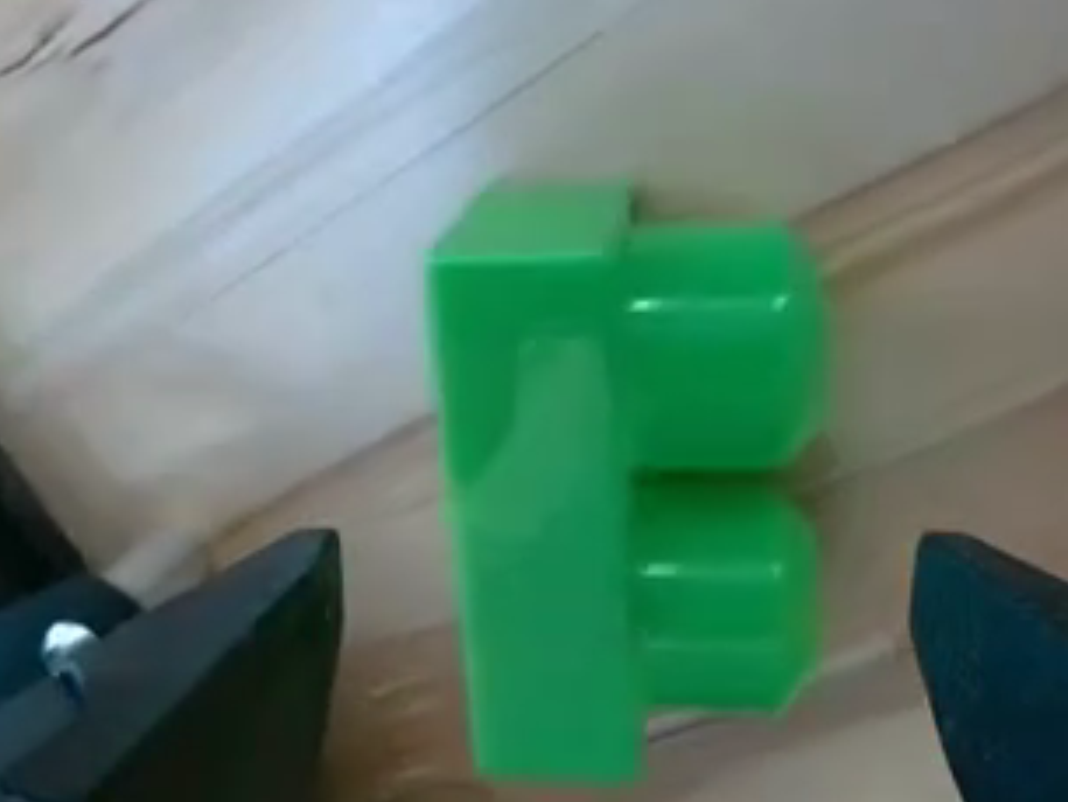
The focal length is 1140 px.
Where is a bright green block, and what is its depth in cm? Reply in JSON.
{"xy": [625, 334], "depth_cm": 11.4}
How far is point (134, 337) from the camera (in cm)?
16.0
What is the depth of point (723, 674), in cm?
12.7
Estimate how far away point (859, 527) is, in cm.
14.2
